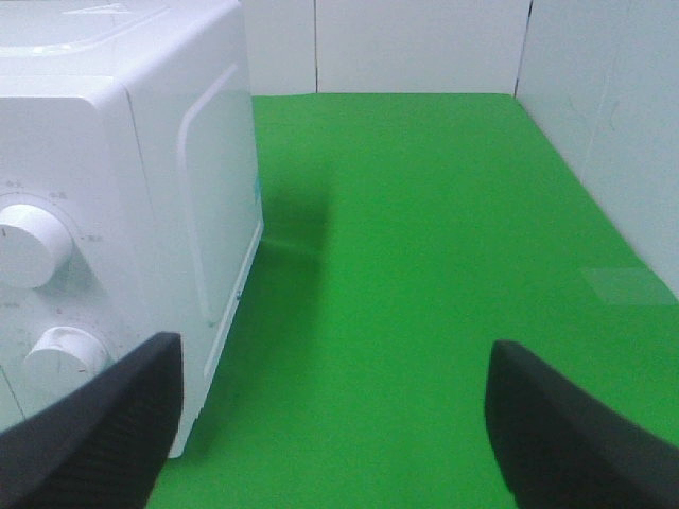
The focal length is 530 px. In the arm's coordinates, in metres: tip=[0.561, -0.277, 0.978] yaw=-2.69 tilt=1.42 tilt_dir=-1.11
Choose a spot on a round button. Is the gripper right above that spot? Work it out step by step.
Round button: at (36, 244)
Going straight down, the gripper lands: below the picture
Offset right in the picture ≈ -0.134 m
Offset up in the picture ≈ 0.118 m
Picture right, in the arm's axes = (cos(yaw), sin(yaw)) = (cos(-2.69), sin(-2.69)) = (-0.900, -0.436)
Picture up, in the arm's axes = (-sin(yaw), cos(yaw)) = (0.436, -0.900)
Move = offset right × picture right + offset up × picture up = -0.134 × (-0.900, -0.436) + 0.118 × (0.436, -0.900) = (0.172, -0.048) m
Target = tip + move = (0.561, -0.277) + (0.172, -0.048) = (0.733, -0.325) m
Length of the move = √(0.172² + (-0.048)²) = 0.179 m
Lined up (within 0.02 m)? 0.179 ≥ 0.02, so no
